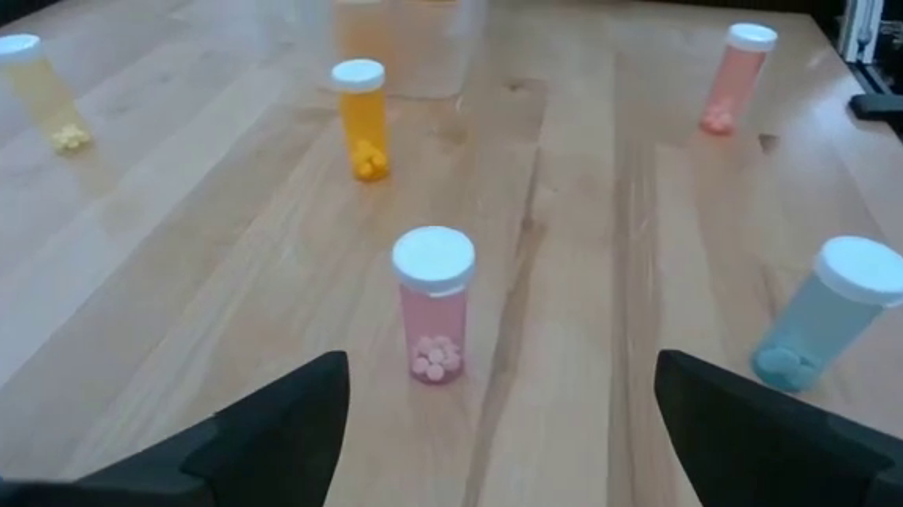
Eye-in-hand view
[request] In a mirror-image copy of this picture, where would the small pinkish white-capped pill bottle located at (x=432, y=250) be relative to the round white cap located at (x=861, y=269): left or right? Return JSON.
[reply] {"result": "right"}
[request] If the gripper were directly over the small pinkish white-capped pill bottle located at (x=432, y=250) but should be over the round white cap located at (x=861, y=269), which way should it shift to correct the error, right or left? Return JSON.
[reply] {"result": "right"}
